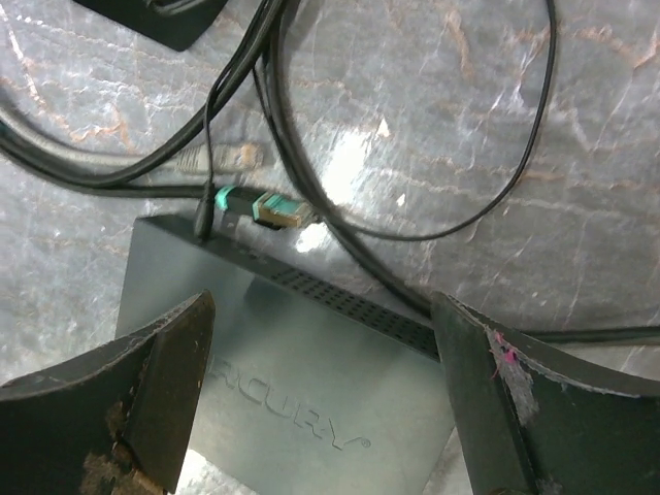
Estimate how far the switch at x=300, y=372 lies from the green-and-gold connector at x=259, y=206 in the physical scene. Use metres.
Roughly 0.071 metres

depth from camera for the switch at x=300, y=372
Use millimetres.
Roughly 163 millimetres

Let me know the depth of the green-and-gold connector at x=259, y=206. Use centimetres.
Roughly 17.3 centimetres

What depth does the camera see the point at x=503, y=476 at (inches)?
Roughly 3.6 inches

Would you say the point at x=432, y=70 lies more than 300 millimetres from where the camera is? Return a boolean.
False

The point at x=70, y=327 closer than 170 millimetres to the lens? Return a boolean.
False

